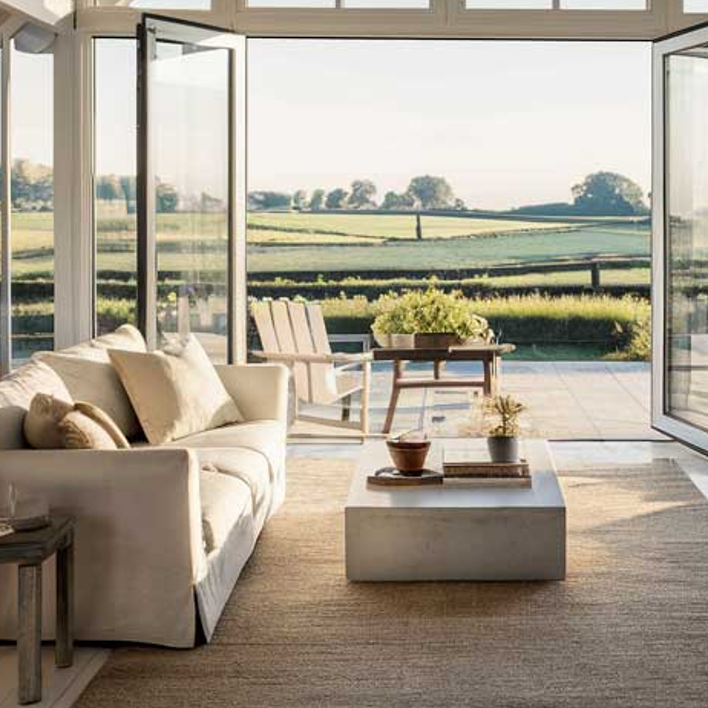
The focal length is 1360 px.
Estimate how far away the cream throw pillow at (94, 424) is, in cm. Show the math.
Opposite edges: (62, 439), (127, 439)
Actual size ≈ 20.8 cm
Size in the image = 127 - 62 = 65 px
Depth = focal length · actual size / size in the image = 1360 · 20.8 / 65 = 435.2 cm
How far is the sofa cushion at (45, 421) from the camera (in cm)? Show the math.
Opposite edges: (43, 393), (43, 449)
Actual size ≈ 17.8 cm
Size in the image = 449 - 393 = 56 px
Depth = focal length · actual size / size in the image = 1360 · 17.8 / 56 = 432.3 cm
